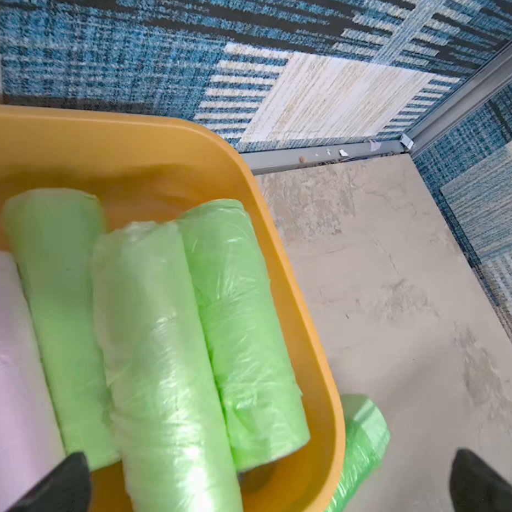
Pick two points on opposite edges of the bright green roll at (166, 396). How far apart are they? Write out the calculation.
Real size ~ 4.4 cm
Opposite edges: (114, 409), (214, 386)
Size in the image = sqrt((214 - 114)**2 + (409 - 386)**2) = 103 px
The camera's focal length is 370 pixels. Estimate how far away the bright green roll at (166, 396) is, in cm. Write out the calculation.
Depth = focal length * real size / size in the image = 370 * 4.4 / 103 = 15.8 cm
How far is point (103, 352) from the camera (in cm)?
17.2
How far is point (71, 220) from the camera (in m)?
0.20
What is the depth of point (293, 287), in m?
0.24
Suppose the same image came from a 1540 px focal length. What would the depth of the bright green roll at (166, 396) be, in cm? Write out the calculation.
Depth = focal length * real size / size in the image = 1540 * 4.4 / 103 = 65.8 cm
